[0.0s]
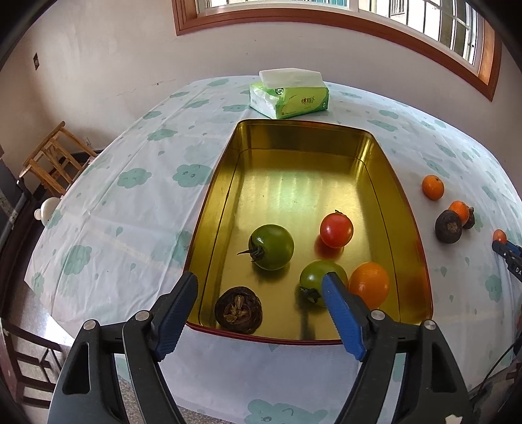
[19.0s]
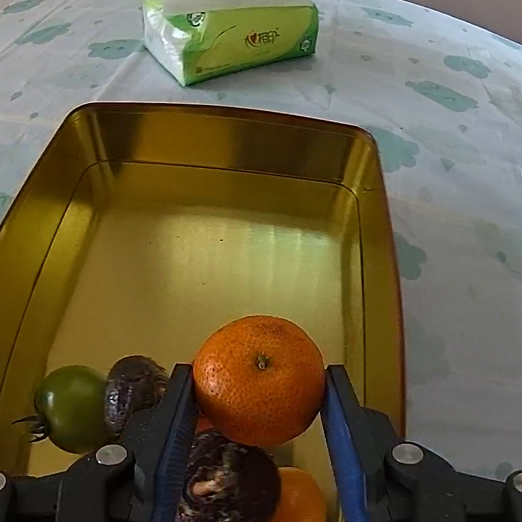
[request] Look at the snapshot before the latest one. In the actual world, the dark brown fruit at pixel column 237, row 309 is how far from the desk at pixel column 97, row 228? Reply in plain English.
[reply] About 22.1 cm.
